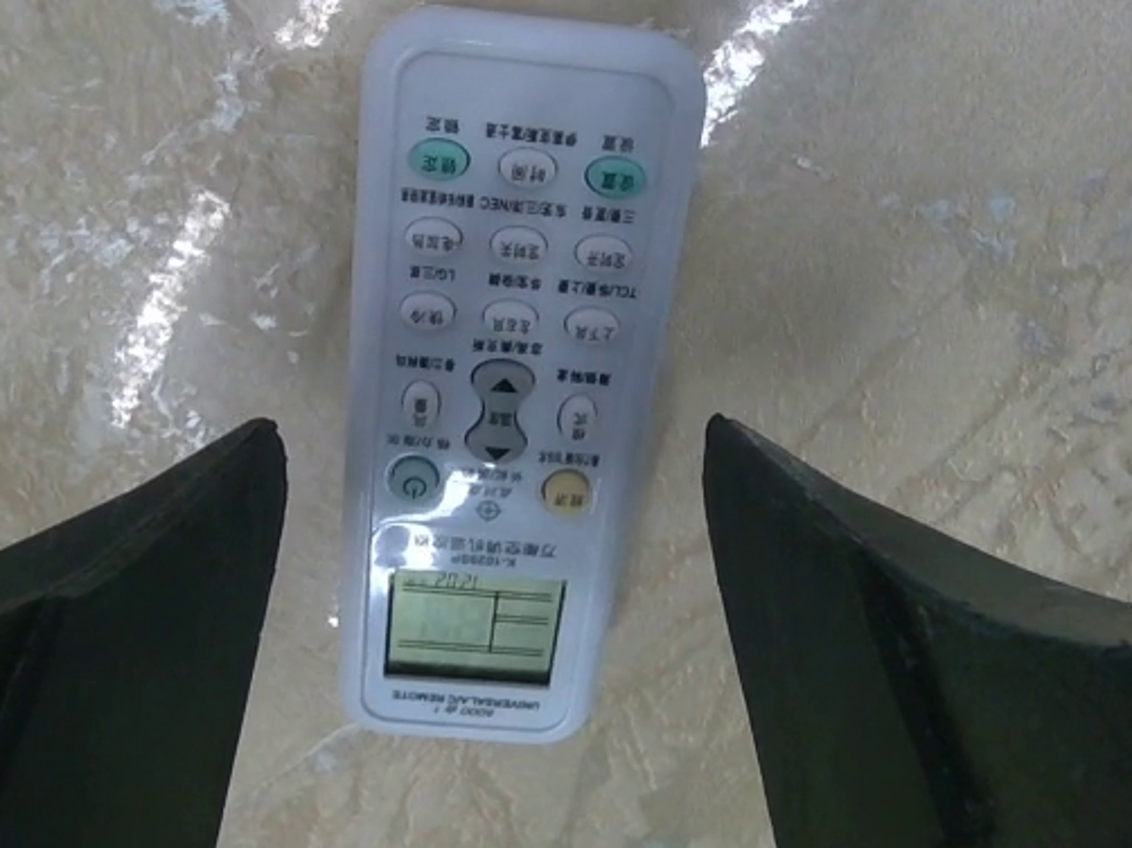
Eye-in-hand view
the remote control at <508, 368> distance from lens (centimetres) ... 13.8
the remote control at <508, 368> aperture needed (centimetres) ... 4.7
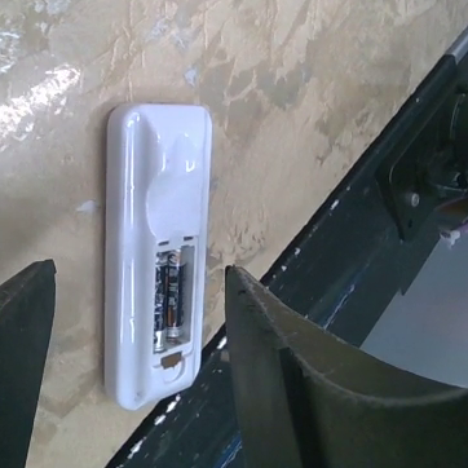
the remote control at <157, 248> distance from lens (centimetres) ... 20.6
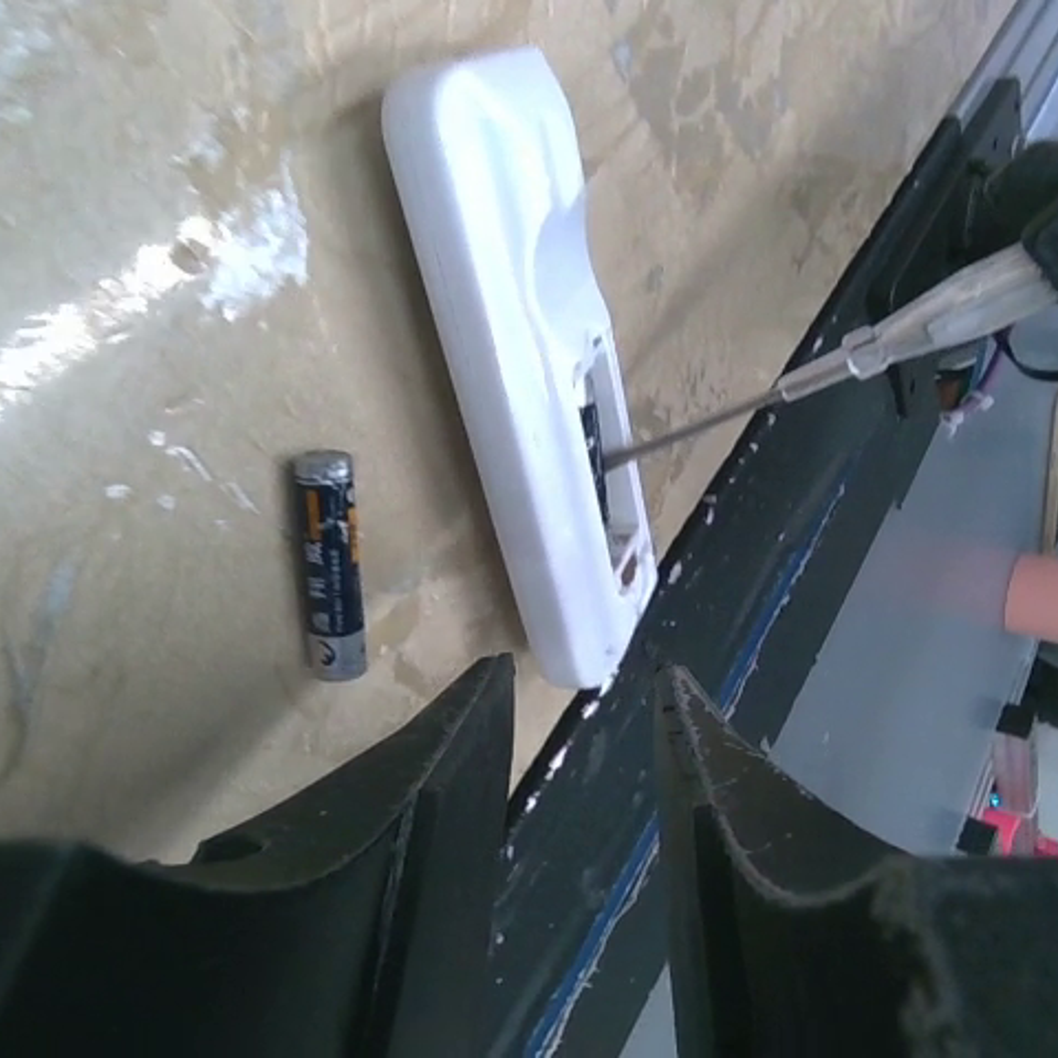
the tan tabletop at <109, 265> distance from lens (centimetres) ... 12.2
